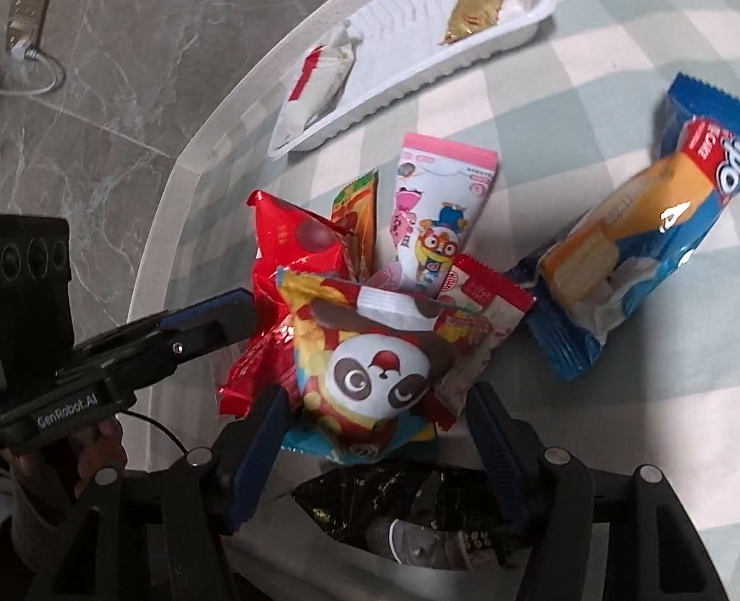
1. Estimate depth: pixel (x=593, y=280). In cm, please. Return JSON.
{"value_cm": 9.4}
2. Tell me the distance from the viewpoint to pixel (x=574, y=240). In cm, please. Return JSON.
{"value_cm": 10.5}
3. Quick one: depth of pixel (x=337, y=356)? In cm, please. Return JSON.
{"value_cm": 10.7}
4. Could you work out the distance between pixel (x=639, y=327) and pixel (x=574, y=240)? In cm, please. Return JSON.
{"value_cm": 4.2}
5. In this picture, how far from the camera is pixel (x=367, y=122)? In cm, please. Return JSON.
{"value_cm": 24.8}
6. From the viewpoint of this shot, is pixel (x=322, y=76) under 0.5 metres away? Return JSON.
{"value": true}
